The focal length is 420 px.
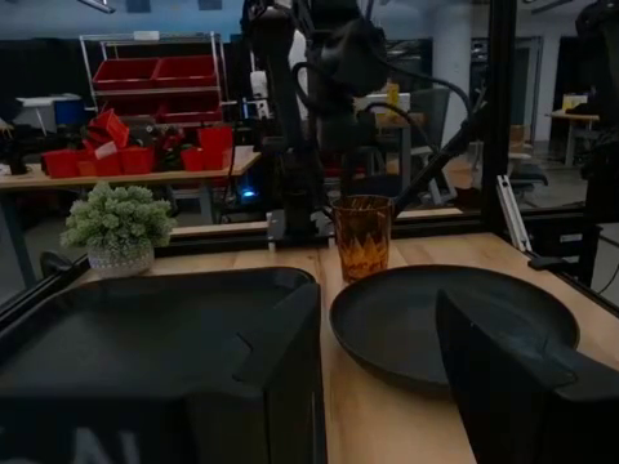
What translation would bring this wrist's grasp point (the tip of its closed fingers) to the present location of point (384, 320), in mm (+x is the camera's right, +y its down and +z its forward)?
(66, 80, 360)

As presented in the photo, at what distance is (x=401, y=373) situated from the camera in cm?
34.1

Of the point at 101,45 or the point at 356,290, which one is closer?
the point at 356,290

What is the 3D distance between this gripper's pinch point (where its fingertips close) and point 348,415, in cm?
25.5

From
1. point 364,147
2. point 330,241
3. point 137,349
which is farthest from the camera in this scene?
point 330,241

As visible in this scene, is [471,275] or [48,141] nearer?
[471,275]

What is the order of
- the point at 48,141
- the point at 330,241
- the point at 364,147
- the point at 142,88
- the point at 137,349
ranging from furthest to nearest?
1. the point at 142,88
2. the point at 48,141
3. the point at 330,241
4. the point at 364,147
5. the point at 137,349

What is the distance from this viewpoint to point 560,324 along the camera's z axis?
0.404m

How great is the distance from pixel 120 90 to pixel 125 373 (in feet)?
11.875

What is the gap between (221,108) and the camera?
359.5 cm

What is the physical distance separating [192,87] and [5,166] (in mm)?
1597

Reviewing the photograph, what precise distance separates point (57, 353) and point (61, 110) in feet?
11.627

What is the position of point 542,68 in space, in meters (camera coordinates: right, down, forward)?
(2.402, -1.687, 4.089)

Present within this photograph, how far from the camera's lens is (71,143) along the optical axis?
7.370 ft

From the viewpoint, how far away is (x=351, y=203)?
61.0 centimetres

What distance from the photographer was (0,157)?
8.488ft

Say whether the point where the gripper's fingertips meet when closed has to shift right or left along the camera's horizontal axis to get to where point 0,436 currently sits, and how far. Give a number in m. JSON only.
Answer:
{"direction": "left", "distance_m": 0.046}

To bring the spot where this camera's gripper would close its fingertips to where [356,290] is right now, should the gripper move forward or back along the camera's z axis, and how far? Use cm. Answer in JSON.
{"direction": "forward", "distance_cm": 39.4}

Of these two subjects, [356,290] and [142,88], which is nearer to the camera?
[356,290]

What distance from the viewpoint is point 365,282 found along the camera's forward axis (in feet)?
1.697

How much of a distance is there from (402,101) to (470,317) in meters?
2.310

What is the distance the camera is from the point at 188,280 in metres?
0.600

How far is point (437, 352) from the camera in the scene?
0.402 m

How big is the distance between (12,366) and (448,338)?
51.9cm

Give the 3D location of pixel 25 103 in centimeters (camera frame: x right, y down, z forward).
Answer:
(-207.6, -94.2, 326.0)

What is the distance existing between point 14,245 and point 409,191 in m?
2.504

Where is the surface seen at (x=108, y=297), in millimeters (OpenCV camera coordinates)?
(-268, 88, 586)
